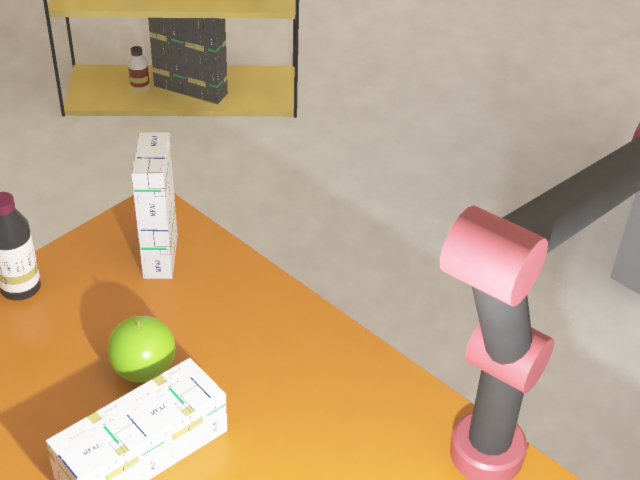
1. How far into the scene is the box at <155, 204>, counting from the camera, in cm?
137 cm
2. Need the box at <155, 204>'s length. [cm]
20 cm
